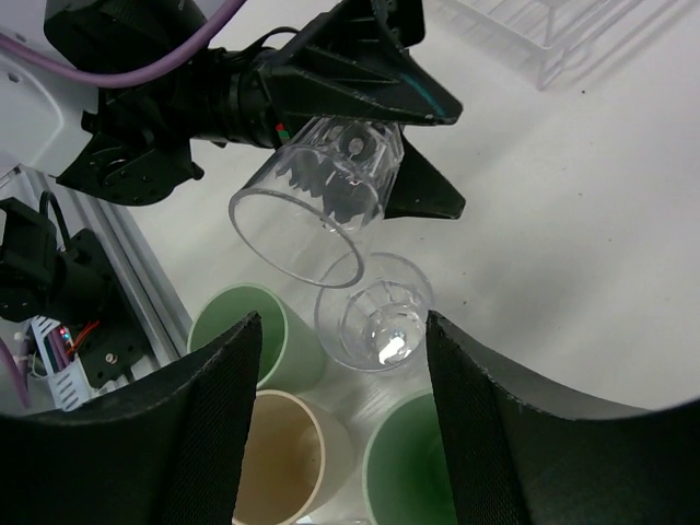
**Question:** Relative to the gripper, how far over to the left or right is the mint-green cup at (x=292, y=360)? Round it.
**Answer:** 4 centimetres left

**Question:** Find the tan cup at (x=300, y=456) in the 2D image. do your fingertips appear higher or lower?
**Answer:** higher

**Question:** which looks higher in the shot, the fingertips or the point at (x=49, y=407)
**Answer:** the fingertips

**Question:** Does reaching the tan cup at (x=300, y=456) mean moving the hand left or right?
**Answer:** left

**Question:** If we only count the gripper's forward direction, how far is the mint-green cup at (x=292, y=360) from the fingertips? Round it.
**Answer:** 6 centimetres

